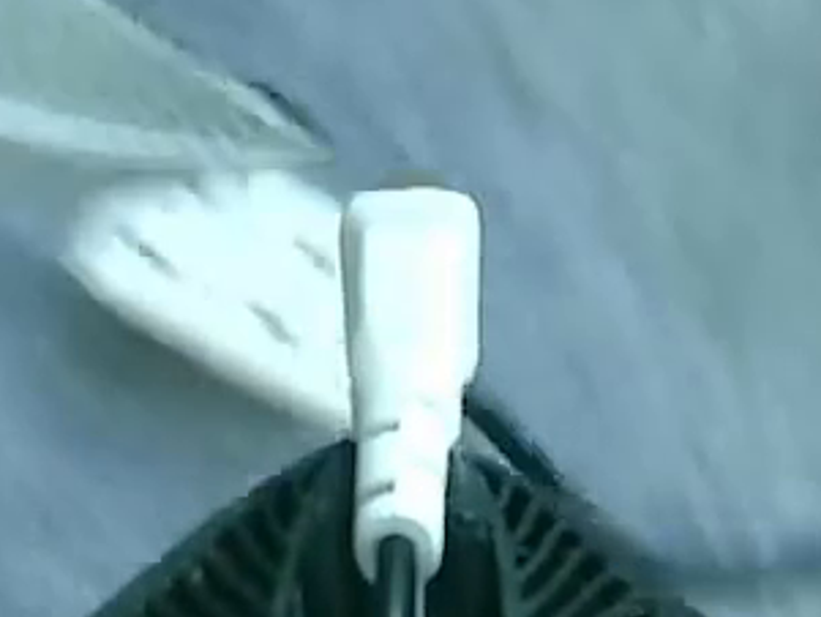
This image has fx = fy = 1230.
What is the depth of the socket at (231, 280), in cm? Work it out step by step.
Real size: about 3.1 cm
Endpoints: (191, 358), (288, 174)
Apparent size = sqrt((288 - 191)^2 + (358 - 174)^2) = 208 px
Depth = focal length * real size / apparent size = 1230 * 3.1 / 208 = 18.3 cm
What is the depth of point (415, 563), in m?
0.117
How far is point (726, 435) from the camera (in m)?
0.197
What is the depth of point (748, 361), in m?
0.201
